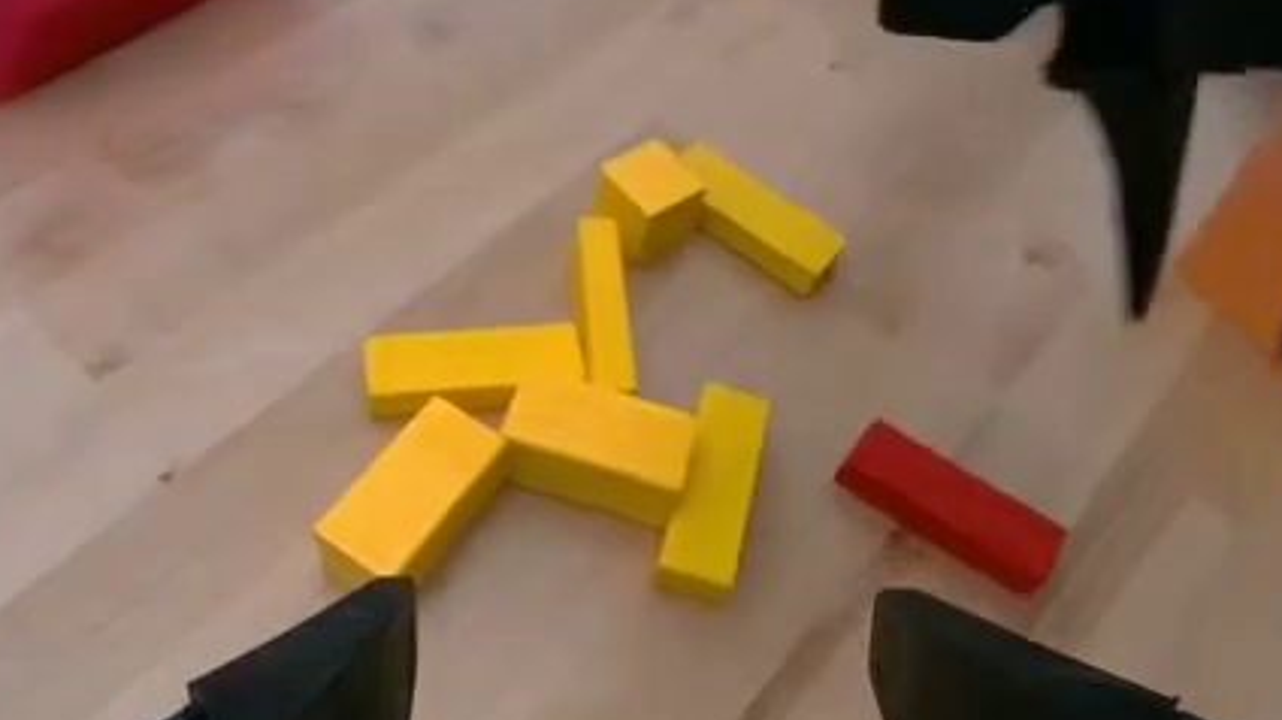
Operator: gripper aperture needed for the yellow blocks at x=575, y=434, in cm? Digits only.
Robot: 3.9
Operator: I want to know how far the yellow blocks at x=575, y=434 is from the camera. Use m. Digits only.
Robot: 0.315
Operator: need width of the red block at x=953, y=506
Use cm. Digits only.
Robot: 2.7
